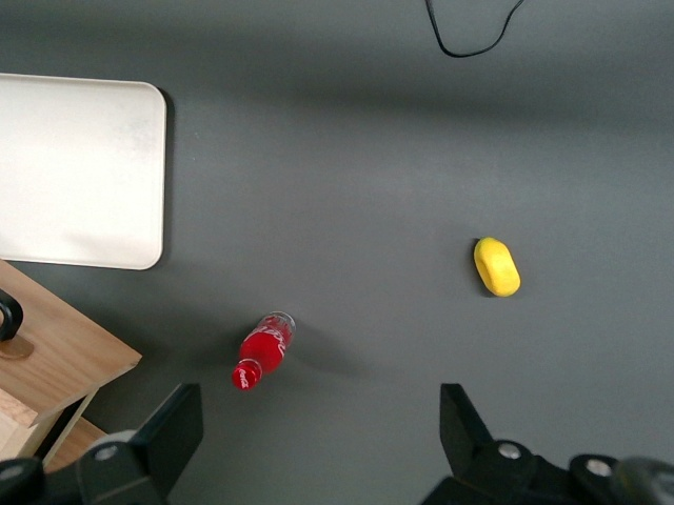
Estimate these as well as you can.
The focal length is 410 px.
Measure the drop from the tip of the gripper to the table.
The tips are 17.7 in up.
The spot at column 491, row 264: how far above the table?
It's 1.9 in up.
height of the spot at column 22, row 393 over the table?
It's 11.9 in up.
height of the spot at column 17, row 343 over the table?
It's 10.2 in up.
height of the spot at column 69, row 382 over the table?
Its height is 10.3 in.
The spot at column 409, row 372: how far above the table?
It's 0.0 in up.
